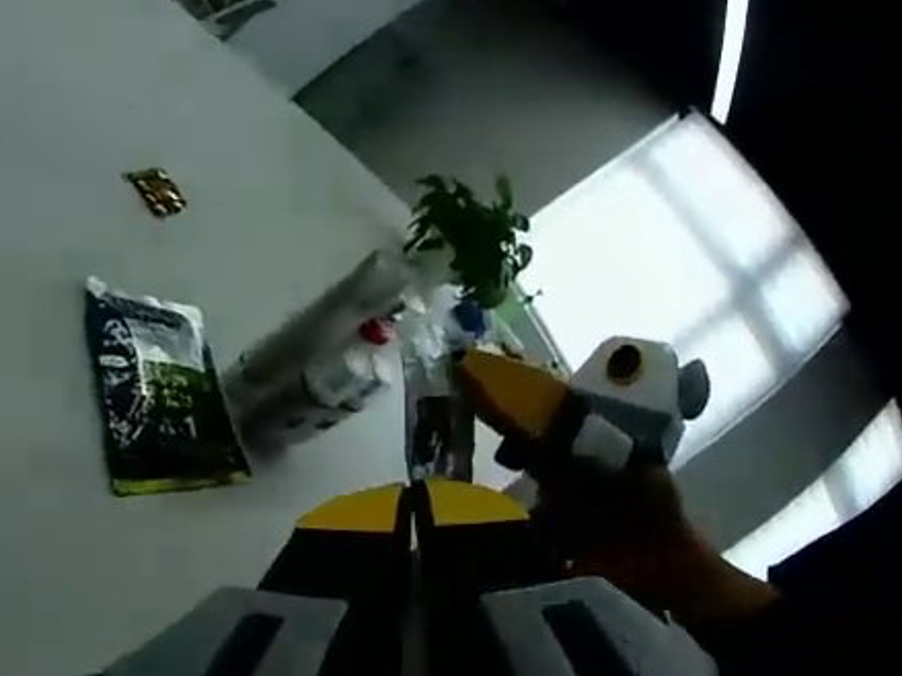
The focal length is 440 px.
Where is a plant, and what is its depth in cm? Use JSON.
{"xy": [479, 231], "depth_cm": 111.0}
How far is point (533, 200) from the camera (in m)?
2.71
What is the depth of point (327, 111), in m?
3.59
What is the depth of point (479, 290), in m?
1.19
